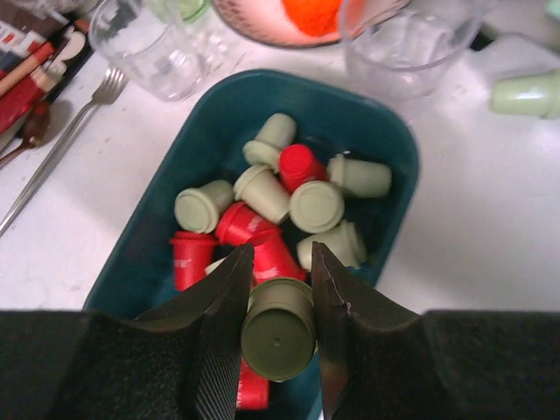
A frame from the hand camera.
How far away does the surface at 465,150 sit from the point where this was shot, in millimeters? 267 mm.
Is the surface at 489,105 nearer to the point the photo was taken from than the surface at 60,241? Yes.
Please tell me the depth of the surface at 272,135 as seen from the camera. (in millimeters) 268 mm.
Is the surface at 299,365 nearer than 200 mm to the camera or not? Yes.
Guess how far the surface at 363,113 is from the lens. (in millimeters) 232 mm.
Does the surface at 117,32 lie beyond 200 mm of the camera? Yes.
